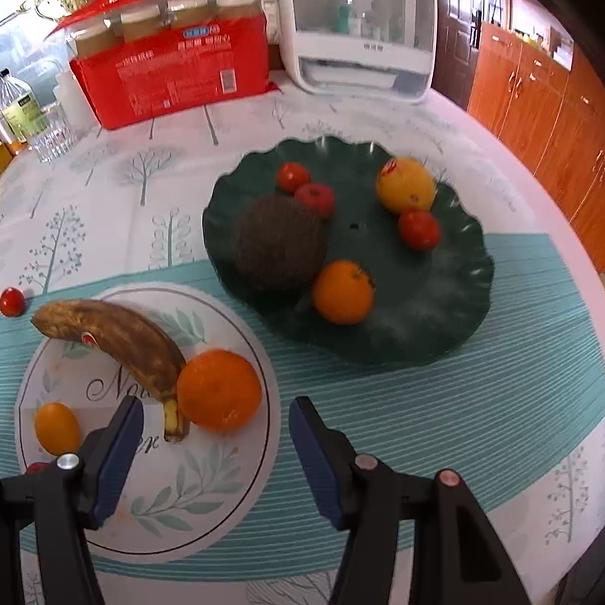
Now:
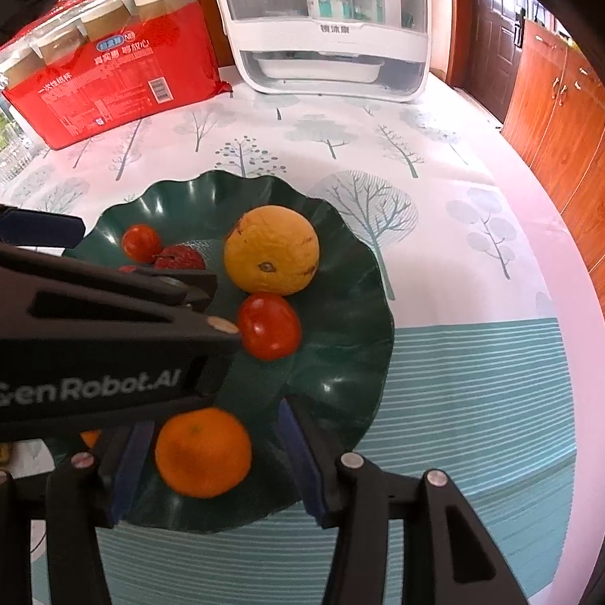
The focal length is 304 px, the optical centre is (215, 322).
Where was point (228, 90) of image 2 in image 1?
[277, 89]
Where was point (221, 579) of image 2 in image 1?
[451, 419]
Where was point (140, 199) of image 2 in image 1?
[276, 150]
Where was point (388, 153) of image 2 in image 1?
[420, 138]
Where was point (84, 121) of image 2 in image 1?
[152, 101]
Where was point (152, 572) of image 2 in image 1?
[401, 441]
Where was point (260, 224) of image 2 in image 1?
[403, 161]
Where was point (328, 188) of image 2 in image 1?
hidden
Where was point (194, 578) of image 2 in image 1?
[434, 428]
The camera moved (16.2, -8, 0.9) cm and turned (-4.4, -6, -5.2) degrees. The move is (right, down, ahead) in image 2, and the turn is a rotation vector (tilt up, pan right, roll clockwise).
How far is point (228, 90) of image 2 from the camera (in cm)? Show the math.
Same point in image 1: (277, 89)
Lens distortion: too large to triangulate
Depth ≈ 33.9 cm
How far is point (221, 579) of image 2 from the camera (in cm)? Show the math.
Same point in image 1: (451, 419)
Lens distortion: too large to triangulate
Depth ≈ 12.8 cm
